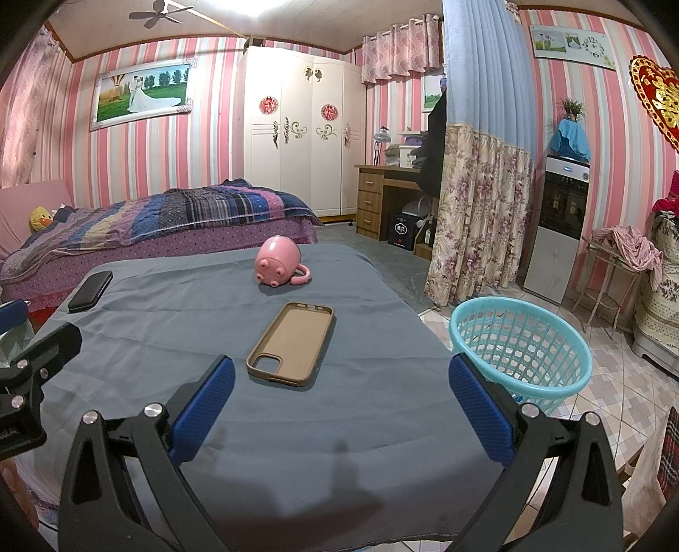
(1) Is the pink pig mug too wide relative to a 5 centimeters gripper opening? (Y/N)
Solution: Y
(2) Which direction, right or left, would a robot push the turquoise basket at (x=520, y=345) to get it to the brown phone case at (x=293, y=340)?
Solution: left
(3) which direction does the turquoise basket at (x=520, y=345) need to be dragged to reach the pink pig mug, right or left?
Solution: left
